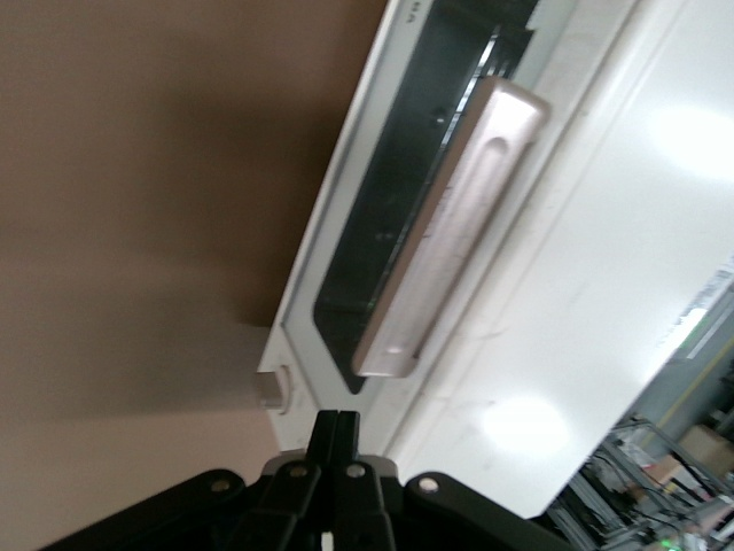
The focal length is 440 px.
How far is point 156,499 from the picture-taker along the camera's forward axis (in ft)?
0.313

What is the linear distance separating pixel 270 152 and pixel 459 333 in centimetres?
20.8

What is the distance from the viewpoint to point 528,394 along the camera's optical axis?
23.6 centimetres

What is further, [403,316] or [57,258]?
[57,258]

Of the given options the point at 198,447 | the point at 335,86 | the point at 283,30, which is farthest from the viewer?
the point at 198,447

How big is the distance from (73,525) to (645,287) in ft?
1.749

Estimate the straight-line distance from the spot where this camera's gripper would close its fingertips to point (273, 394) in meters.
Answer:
0.185

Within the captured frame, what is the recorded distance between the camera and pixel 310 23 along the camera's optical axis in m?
0.287

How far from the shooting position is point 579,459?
1.093 feet

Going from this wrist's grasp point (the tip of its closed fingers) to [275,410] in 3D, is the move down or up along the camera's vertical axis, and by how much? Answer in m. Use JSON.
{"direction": "down", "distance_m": 0.049}

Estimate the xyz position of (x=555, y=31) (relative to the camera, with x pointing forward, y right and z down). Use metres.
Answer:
(0.165, 0.069, -0.092)

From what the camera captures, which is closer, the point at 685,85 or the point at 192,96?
the point at 685,85

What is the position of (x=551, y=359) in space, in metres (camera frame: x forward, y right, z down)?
(0.226, 0.092, 0.043)

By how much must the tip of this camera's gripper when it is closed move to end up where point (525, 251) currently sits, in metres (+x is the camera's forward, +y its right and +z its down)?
(0.018, 0.070, -0.063)

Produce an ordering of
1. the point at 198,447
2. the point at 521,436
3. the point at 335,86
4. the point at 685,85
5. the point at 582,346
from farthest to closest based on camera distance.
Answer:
the point at 198,447 → the point at 335,86 → the point at 521,436 → the point at 582,346 → the point at 685,85

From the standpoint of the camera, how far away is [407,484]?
107mm

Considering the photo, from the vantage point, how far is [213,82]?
11.05 inches

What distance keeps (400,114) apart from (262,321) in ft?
0.725

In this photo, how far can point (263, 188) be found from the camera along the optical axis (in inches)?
13.11

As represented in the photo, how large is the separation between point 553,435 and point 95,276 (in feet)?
1.084

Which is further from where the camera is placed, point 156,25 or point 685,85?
point 156,25

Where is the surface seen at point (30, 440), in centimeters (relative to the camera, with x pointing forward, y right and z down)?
(35.7, -27.9, 13.4)

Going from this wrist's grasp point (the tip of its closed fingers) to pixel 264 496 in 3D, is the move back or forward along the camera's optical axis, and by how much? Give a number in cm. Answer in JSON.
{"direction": "back", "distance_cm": 5.8}

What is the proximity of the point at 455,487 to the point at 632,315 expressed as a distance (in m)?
0.188

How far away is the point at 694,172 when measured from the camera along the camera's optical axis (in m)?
0.192

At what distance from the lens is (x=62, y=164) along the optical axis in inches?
10.52

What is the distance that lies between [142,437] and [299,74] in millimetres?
350
